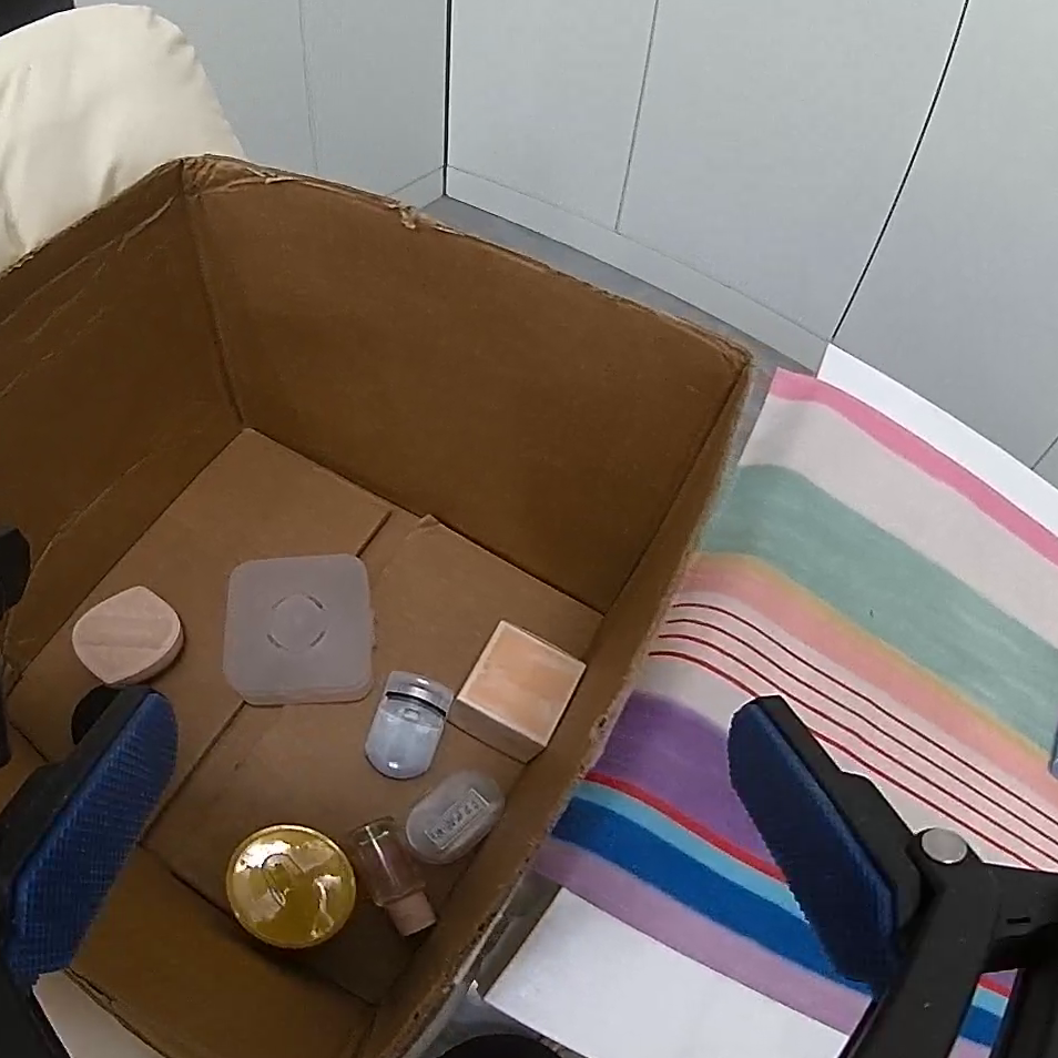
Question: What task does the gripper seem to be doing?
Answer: It seems to be picking up small items from a box or putting them into it.

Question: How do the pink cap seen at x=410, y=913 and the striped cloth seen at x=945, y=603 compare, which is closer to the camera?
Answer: The pink cap

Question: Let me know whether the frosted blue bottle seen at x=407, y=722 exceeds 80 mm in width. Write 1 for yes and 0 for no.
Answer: 0

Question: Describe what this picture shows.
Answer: A gripper is held over an open cardboard box containing several small containers and a wooden block, with a striped cloth beside it.

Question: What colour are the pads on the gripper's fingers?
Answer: The pads on the gripper's fingers are blue.

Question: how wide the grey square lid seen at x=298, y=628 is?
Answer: 83 mm

